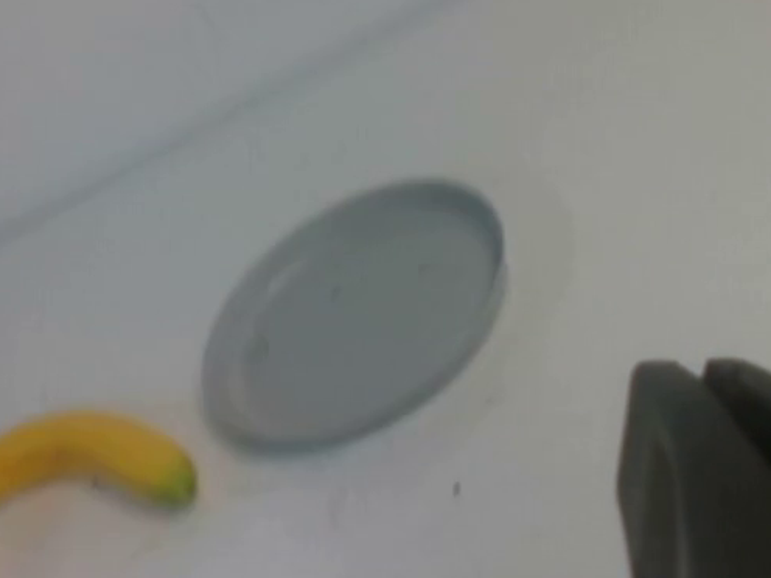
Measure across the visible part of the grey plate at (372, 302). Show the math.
Real size ≈ 19.9 cm
Edge pixels: (210, 418), (498, 220)
Apparent size = sqrt((498 - 210)^2 + (418 - 220)^2) = 349 px
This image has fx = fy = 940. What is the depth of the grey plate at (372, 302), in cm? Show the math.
Distance = focal length * real size / apparent size = 940 * 19.9 / 349 = 53.6 cm
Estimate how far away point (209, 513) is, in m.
0.486
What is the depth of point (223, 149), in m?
0.819
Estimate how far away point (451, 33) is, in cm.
74.6
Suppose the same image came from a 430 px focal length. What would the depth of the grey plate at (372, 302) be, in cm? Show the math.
Distance = focal length * real size / apparent size = 430 * 19.9 / 349 = 24.5 cm
